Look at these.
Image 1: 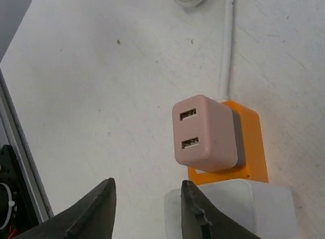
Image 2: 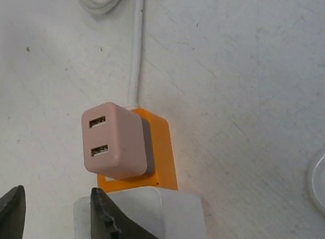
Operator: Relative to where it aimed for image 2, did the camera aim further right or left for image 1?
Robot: left
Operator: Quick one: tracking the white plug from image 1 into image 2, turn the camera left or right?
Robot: left
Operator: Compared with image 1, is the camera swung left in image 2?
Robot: no
